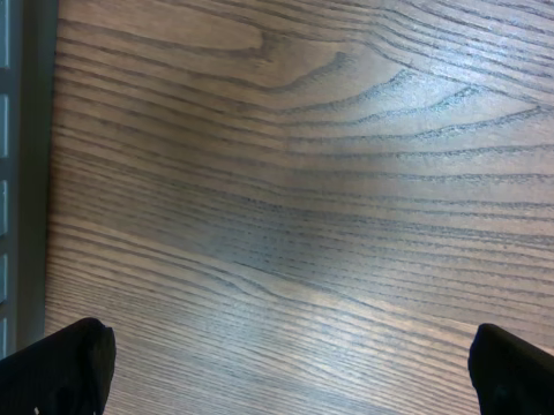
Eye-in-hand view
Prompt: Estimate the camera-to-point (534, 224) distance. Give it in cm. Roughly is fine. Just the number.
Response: 18

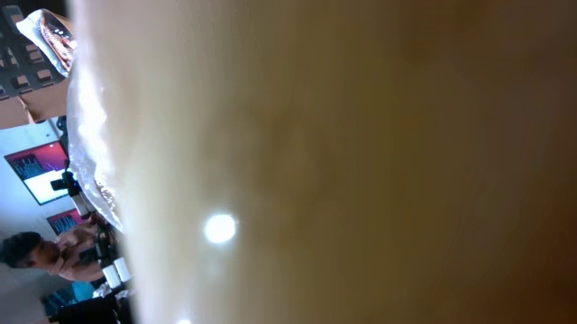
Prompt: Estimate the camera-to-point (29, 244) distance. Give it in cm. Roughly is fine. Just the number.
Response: 144

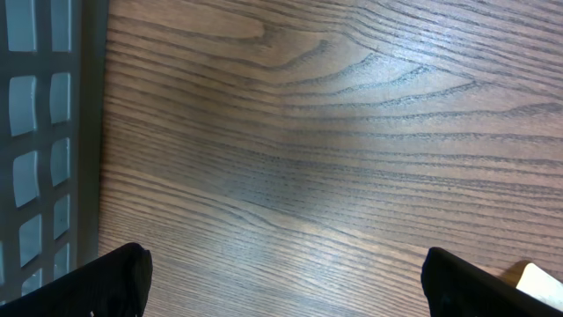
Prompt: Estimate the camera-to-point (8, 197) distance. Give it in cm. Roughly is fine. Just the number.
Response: 13

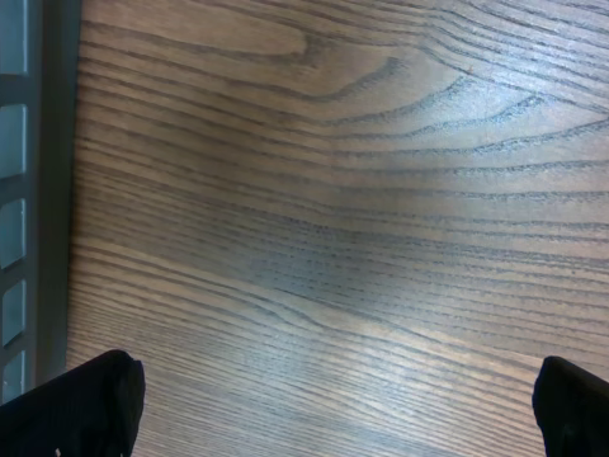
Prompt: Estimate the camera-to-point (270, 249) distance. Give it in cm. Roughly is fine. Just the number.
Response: 21

